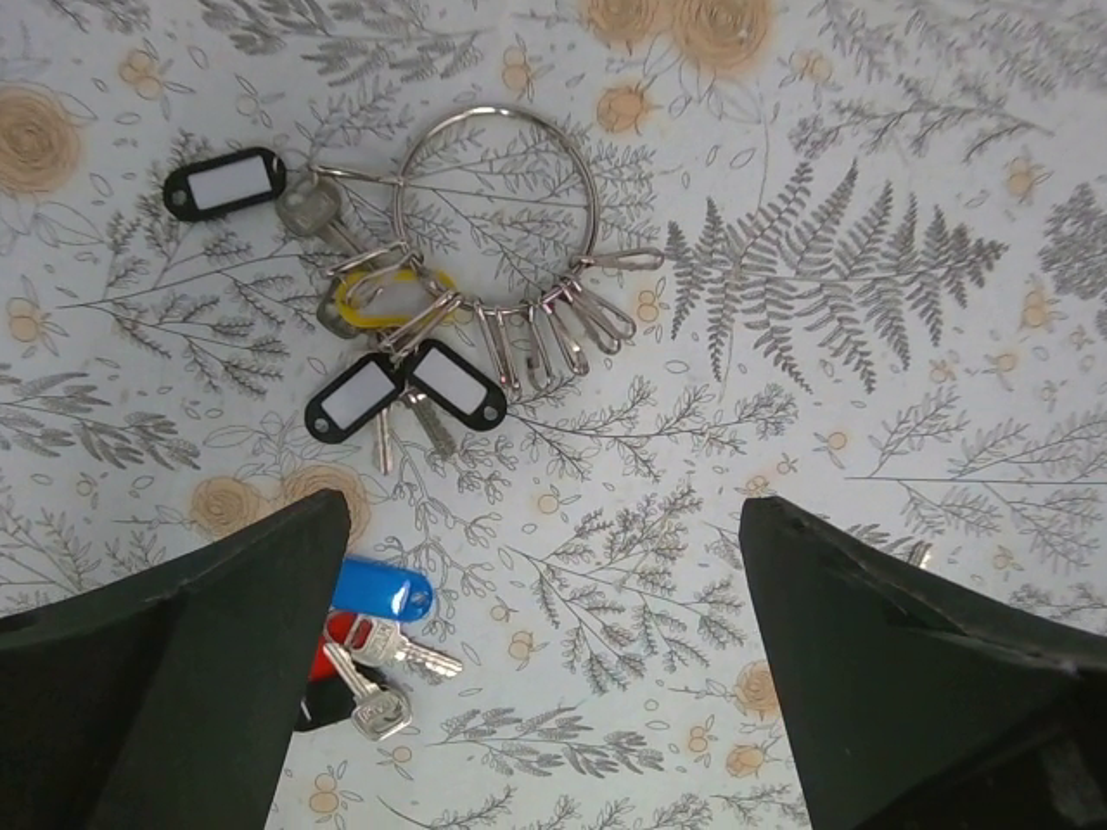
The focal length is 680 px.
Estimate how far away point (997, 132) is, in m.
0.293
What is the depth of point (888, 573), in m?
0.096
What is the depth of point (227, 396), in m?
0.276
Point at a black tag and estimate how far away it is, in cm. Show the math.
Location: (210, 189)
Opposite edges: (163, 202), (285, 168)
Span in pixels = √((285 − 163)² + (202 − 168)²) = 127 px
True span ≈ 4.9 cm
Depth = focal length × true span / span in pixels = 680 × 4.9 / 127 = 26.2 cm
